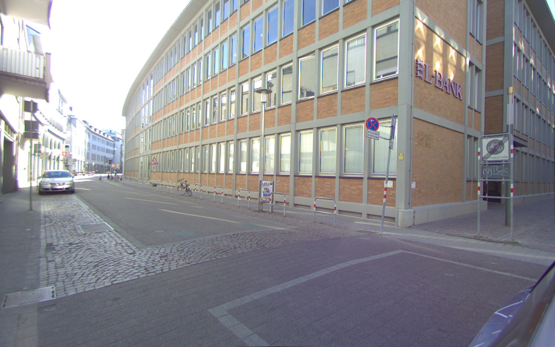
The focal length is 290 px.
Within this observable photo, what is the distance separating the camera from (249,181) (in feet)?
52.1

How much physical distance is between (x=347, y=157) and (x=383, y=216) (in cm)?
248

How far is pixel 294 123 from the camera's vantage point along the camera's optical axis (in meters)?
13.0

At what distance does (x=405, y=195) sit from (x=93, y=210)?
10836 mm

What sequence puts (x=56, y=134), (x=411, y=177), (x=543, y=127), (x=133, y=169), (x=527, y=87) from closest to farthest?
(x=411, y=177) < (x=527, y=87) < (x=543, y=127) < (x=133, y=169) < (x=56, y=134)

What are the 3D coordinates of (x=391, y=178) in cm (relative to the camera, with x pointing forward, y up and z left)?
(947, -27, -390)

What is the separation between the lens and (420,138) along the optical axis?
9.79m

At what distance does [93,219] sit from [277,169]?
313 inches

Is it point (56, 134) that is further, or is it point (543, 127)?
point (56, 134)

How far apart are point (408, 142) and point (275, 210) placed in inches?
222

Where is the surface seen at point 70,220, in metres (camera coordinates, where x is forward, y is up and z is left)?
(8.35, -1.42, 5.91)

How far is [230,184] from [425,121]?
36.6 ft

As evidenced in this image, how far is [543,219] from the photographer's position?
10.9 m

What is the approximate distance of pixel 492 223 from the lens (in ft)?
31.1

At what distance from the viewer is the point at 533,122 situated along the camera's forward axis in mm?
20924

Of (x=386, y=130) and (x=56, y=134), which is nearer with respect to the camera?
(x=386, y=130)

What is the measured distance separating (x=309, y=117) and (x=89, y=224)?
880 cm

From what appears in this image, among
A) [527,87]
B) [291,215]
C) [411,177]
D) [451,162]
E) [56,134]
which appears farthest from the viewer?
[56,134]

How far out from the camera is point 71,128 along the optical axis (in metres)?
72.9

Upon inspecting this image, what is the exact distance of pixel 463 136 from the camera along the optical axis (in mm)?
12315

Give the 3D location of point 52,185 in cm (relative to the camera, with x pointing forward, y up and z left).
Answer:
(1662, -84, 1284)

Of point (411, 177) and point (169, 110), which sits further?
point (169, 110)

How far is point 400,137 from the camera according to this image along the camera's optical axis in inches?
361
